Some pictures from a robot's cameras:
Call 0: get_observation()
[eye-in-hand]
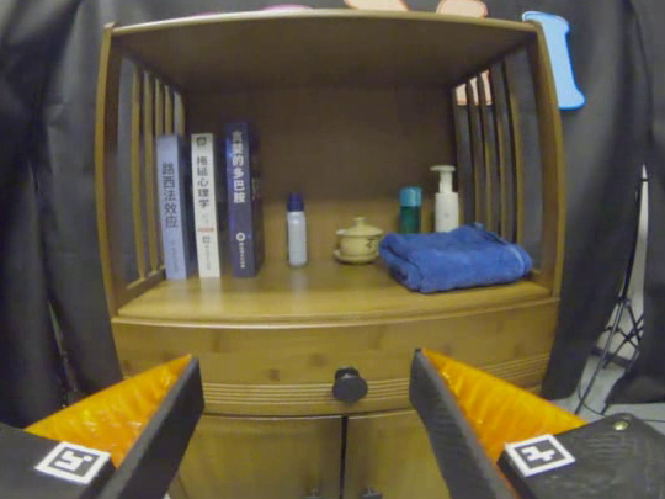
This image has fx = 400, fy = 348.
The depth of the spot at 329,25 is 16in.
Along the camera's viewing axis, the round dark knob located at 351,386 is 16in out.
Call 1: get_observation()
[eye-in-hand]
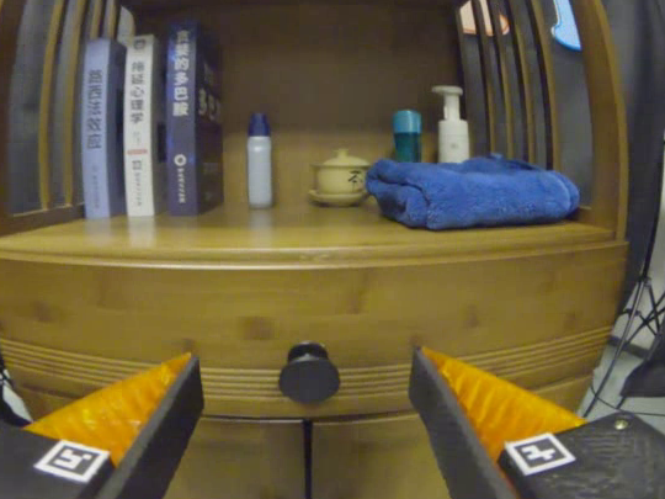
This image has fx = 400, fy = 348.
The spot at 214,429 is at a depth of 11in.
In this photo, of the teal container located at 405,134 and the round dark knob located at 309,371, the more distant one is the teal container.
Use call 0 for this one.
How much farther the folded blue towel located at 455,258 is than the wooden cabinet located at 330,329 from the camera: 3in.
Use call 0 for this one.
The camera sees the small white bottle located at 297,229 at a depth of 27in.
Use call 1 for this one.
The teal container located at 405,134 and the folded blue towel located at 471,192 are 9in apart.
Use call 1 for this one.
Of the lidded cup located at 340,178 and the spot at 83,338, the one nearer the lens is the spot at 83,338.
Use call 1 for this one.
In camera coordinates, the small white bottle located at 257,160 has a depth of 20in.
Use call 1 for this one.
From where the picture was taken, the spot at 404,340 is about 11in away.
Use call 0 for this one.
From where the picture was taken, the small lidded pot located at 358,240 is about 27in away.
